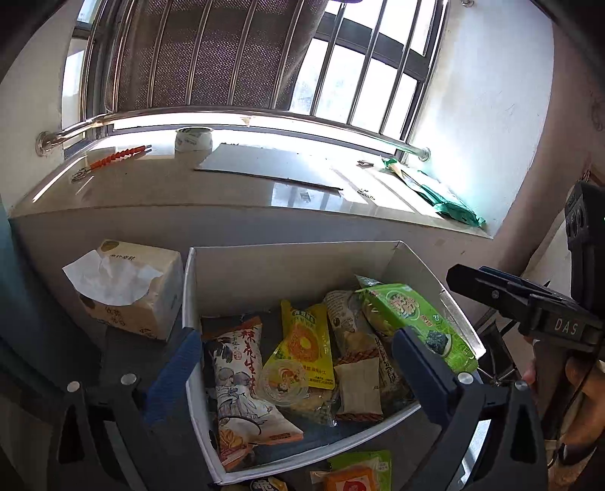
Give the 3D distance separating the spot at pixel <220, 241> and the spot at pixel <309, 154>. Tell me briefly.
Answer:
Estimated: 0.400 m.
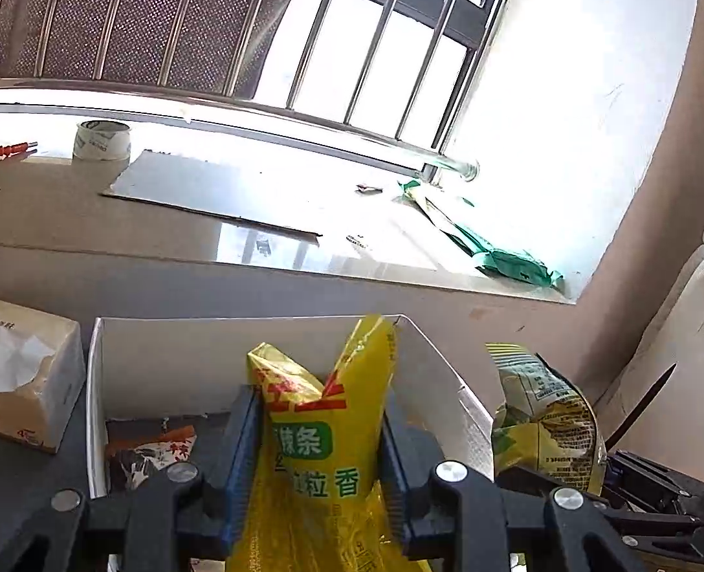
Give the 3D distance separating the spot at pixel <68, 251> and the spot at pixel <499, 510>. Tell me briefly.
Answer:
Estimated: 0.369 m.
